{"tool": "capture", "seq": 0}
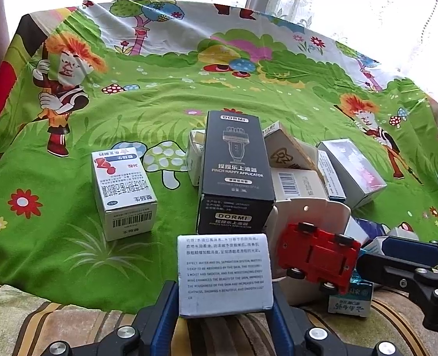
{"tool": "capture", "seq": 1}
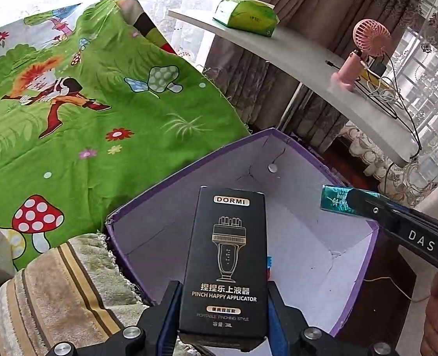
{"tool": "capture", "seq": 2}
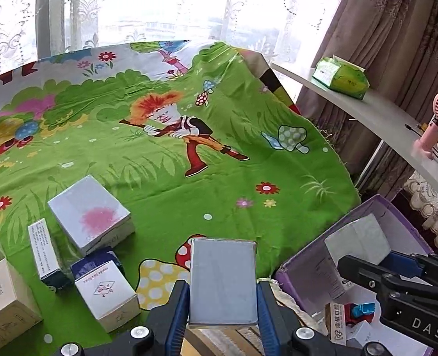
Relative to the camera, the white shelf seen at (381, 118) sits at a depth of 51.9 cm.
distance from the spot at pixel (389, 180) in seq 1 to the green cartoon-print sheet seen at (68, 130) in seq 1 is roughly 164.4 cm
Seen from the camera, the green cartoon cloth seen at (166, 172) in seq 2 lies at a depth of 34.1 cm.
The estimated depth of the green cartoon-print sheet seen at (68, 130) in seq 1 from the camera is 28.4 cm.
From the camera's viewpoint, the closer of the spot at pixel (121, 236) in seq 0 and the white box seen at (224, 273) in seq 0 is the white box seen at (224, 273) in seq 0.
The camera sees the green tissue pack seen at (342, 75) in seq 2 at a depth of 53.3 cm.
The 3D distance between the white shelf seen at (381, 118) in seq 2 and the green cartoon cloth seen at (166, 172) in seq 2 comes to 55.2 cm.
